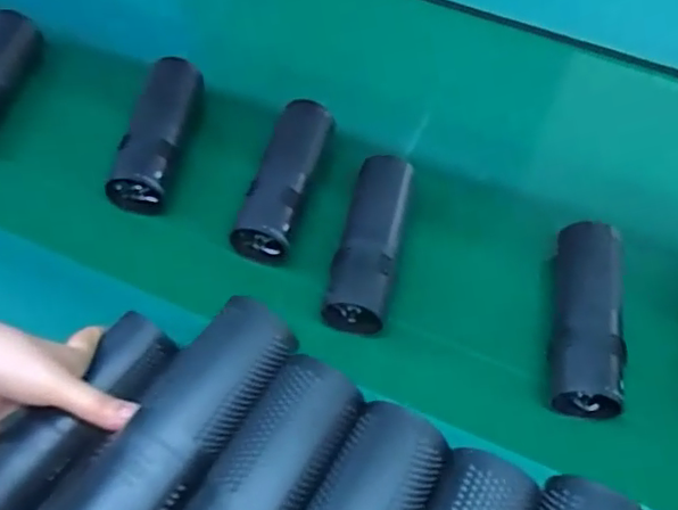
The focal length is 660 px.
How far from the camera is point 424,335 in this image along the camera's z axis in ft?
1.87

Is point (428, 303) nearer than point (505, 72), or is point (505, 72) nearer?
point (428, 303)

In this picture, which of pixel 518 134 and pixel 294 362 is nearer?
pixel 294 362

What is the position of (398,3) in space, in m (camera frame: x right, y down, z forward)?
(0.073, -0.307, 0.803)

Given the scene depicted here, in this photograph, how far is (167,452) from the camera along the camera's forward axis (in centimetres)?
35.4

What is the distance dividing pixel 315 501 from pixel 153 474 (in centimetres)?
8.7

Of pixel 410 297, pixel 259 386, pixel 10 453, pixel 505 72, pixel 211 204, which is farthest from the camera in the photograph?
pixel 505 72

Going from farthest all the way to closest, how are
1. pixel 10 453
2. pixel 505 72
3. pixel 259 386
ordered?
pixel 505 72 > pixel 10 453 > pixel 259 386

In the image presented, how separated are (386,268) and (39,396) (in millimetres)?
276

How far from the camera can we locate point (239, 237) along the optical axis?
0.58 meters

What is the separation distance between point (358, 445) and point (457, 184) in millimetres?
339

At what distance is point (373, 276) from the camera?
53.6 centimetres

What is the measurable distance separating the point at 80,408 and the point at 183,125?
358 mm

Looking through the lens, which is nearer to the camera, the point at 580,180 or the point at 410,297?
the point at 410,297

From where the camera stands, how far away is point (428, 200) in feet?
2.03

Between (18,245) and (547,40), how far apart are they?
2.050 ft

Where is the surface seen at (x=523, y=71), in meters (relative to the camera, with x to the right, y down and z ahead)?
(0.219, -0.218, 0.778)

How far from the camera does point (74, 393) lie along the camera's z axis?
399 mm

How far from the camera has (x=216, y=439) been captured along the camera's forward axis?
1.192 ft

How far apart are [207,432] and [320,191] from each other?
1.076 feet

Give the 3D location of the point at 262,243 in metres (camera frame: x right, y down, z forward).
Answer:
(-0.069, -0.011, 0.587)

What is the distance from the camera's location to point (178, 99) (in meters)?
0.65

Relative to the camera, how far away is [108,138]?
0.68 metres
